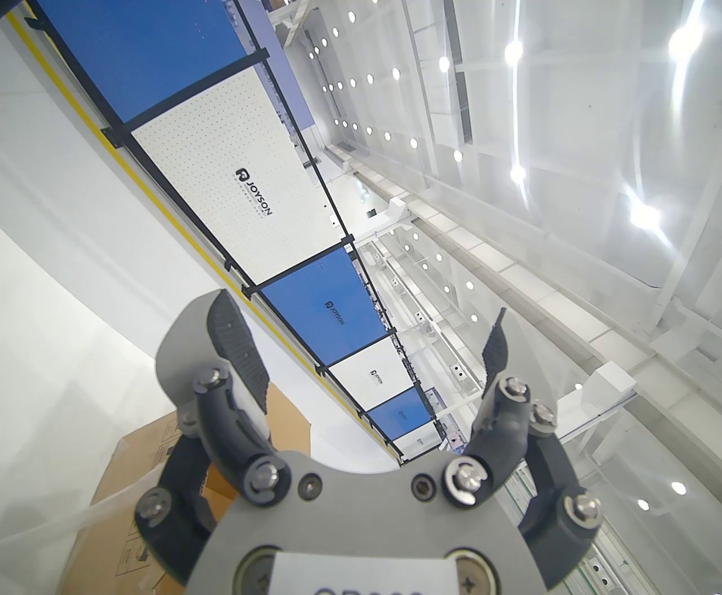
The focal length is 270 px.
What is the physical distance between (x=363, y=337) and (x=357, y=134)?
674.00 inches

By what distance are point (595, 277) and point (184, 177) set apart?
34.619 ft

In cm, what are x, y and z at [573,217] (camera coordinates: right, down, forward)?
(638.2, -250.2, 812.3)

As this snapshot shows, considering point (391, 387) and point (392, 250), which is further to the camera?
point (392, 250)

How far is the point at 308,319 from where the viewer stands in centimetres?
305.5

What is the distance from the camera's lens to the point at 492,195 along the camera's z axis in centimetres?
1069.0

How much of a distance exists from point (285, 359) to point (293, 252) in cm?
111.3

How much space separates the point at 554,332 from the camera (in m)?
8.801

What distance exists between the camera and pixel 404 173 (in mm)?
14867

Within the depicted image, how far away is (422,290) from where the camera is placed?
14121mm

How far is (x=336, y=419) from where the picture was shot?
3.407m

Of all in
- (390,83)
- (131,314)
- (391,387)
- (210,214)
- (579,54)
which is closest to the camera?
(131,314)

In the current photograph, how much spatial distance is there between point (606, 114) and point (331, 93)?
1504.8cm

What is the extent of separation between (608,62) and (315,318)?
8.462 m

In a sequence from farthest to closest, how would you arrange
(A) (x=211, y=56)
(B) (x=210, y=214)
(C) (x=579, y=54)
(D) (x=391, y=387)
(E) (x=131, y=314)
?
(C) (x=579, y=54)
(D) (x=391, y=387)
(B) (x=210, y=214)
(A) (x=211, y=56)
(E) (x=131, y=314)

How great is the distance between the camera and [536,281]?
9476 mm

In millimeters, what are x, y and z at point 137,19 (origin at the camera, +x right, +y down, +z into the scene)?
(-1369, -1647, 1391)

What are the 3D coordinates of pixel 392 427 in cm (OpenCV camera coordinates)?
(46.3, 247.3, 509.0)

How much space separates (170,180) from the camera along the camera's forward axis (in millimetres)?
1931

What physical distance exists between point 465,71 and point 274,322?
11.042 m

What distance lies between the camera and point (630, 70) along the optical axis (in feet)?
16.386

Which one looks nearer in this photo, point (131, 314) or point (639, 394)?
point (131, 314)

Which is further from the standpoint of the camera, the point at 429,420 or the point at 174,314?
the point at 429,420
